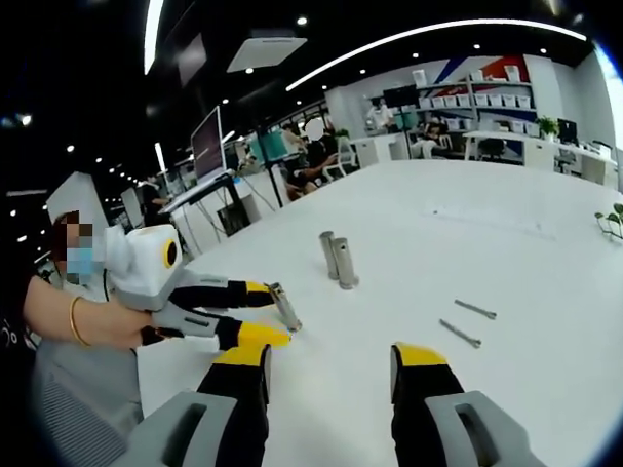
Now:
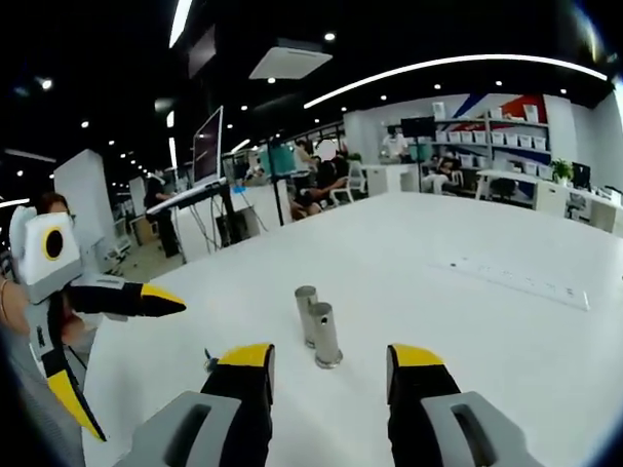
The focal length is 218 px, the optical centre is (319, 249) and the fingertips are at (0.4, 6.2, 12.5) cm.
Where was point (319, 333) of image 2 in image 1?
[340, 260]
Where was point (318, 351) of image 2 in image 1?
[340, 277]
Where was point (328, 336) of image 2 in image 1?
[347, 262]
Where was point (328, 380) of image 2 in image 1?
[350, 297]
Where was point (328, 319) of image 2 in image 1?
[346, 248]
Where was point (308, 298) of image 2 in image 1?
[328, 238]
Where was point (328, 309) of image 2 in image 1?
[345, 240]
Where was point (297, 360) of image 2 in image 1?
[322, 291]
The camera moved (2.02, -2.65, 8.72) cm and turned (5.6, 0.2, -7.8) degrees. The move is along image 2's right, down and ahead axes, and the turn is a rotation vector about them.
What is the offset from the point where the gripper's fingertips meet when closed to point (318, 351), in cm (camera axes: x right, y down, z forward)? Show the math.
Same point in image 1: (340, 277)
Lens distortion: too large to triangulate
Depth by eye ≈ 17.5 cm
Right of the camera ≈ -0.1 cm
Down from the camera ≈ 8.9 cm
Offset = (right, down, depth) - fingertips = (-0.1, 8.9, 17.5) - (0.4, 6.2, 12.5) = (-0.5, 2.7, 5.0) cm
Is that point where the fingertips would close? no
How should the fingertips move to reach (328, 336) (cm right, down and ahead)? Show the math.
Same point in image 1: (347, 262)
Lens distortion: too large to triangulate
Depth by eye ≈ 16.6 cm
Right of the camera ≈ 0.7 cm
Down from the camera ≈ 7.0 cm
Offset = (right, down, depth) - fingertips = (0.7, 7.0, 16.6) - (0.4, 6.2, 12.5) = (0.3, 0.8, 4.1) cm
Is that point where the fingertips would close? no
